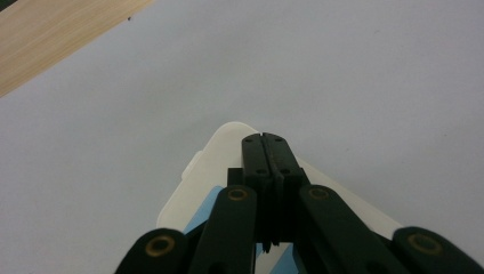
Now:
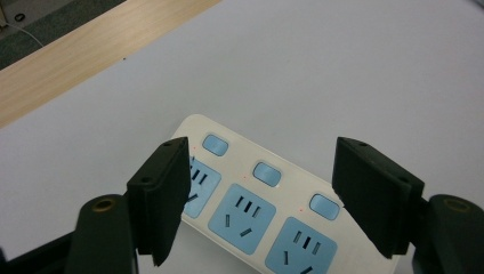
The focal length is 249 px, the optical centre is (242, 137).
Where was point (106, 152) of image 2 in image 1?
[108, 156]
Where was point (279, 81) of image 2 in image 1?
[356, 65]
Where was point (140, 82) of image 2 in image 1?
[152, 56]
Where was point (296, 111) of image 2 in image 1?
[381, 114]
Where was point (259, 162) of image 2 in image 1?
hidden
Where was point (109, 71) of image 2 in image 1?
[108, 37]
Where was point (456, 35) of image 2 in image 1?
out of view
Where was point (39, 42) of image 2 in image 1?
out of view
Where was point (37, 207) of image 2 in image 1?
[24, 223]
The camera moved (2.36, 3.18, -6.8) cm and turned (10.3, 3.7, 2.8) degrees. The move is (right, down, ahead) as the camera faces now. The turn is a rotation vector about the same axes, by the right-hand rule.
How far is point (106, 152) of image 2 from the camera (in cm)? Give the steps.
Same point in image 1: (108, 156)
Lens distortion: small
With the camera's turn undone = (108, 156) rotated by (-10.3, -3.7, -2.8) degrees = (84, 211)
Disparity in y = 211 - 152 = 59 px
Pixels from centre = 211 - 137 = 74 px
Depth = (focal length × move down - pixels from centre × move ahead) / disparity = (249 × 3.18 - 74 × (-6.8)) / 59 = (791.82 - (-503.2)) / 59 = 1295.02 / 59 = 21.9 cm
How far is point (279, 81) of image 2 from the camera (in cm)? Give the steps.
Same point in image 1: (356, 65)
Lens distortion: small
With the camera's turn undone = (356, 65) rotated by (-10.3, -3.7, -2.8) degrees = (331, 108)
Disparity in x = 331 - 279 = 52 px
Pixels from centre = 331 - 242 = 89 px
Depth = (focal length × move right - pixels from centre × move ahead) / disparity = (249 × 2.36 - 89 × (-6.8)) / 52 = (587.64 - (-605.2)) / 52 = 1192.84 / 52 = 22.9 cm
